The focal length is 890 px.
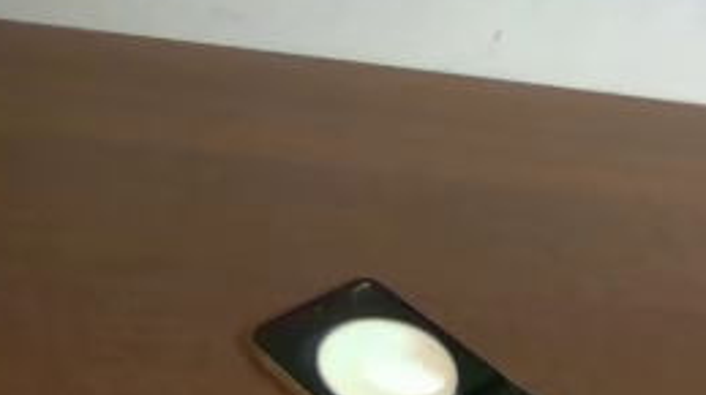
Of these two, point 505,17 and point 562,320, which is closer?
point 562,320

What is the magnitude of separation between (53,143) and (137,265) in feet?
0.381

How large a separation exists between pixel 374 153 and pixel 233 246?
0.127 meters

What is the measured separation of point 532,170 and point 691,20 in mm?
187

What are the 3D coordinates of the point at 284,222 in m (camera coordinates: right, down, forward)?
(-0.034, 0.012, 0.442)

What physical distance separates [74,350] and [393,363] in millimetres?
126

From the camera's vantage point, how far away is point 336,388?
345mm

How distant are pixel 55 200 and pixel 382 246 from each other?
0.161 m

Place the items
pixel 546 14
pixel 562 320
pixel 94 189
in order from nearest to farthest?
pixel 562 320, pixel 94 189, pixel 546 14

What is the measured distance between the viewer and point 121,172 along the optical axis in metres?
0.460

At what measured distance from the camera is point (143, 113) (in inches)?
20.38

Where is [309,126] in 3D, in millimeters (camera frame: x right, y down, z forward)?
(-26, -43, 534)

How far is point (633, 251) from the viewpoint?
0.464 metres

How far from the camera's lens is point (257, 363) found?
0.356 metres

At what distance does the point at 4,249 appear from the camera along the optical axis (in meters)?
0.394

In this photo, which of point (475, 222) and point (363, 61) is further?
point (363, 61)

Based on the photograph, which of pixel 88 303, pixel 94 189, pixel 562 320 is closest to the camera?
pixel 88 303

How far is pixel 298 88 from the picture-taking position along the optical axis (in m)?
0.575

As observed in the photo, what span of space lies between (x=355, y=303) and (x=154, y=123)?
0.186 m

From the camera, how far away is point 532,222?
47.4 cm

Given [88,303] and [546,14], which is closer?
[88,303]

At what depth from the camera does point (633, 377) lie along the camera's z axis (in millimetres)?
379

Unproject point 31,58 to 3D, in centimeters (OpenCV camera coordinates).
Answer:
(-20.2, -8.8, 55.6)
